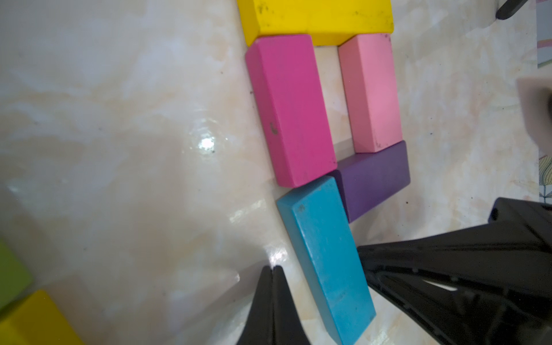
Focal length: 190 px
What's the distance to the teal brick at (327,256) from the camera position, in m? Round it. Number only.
0.09
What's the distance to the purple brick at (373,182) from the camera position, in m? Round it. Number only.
0.11
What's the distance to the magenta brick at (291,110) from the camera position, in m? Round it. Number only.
0.08
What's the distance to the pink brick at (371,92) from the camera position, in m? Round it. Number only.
0.11
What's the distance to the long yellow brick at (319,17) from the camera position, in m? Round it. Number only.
0.09
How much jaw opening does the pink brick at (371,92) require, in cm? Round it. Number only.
3
